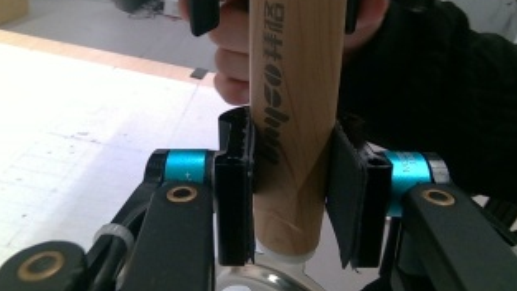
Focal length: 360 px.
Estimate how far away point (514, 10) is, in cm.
326.4
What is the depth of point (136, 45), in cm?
240.6
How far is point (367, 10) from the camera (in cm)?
16.7
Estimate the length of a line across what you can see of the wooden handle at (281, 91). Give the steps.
Real span ≈ 2.0 cm
Edge pixels: (251, 91), (336, 91)
Span in the image = 336 − 251 = 85 px
